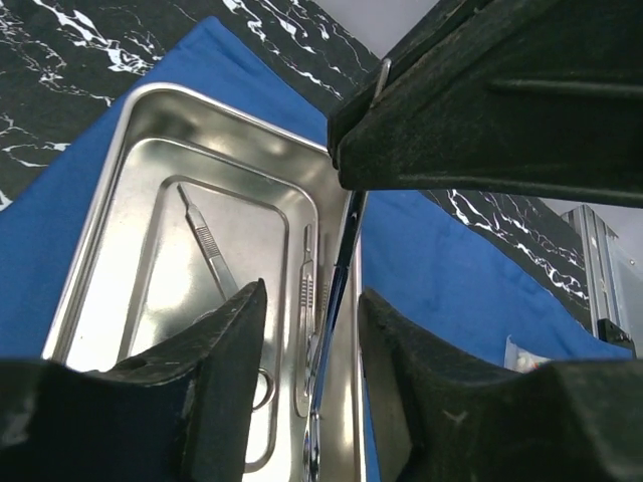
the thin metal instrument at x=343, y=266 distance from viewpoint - 0.124 meters
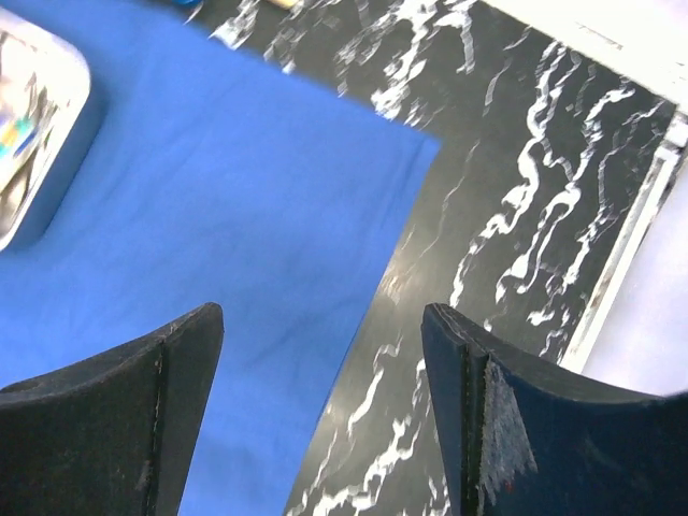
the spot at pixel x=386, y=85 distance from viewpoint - 0.358 meters
